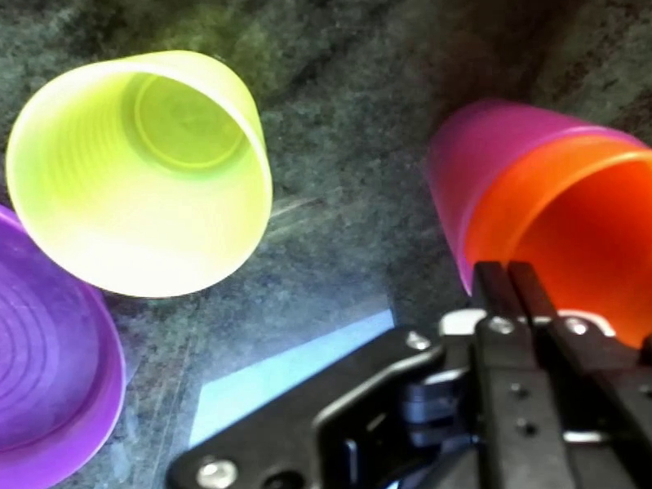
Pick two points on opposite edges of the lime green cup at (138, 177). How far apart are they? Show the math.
Actual span ≈ 7.6 cm
Endpoints: (116, 60), (161, 296)
Span in the image = √((161 − 116)² + (296 − 60)²) = 240 px
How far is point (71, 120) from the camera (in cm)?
20.2
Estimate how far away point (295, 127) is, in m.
0.27
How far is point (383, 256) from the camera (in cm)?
30.2
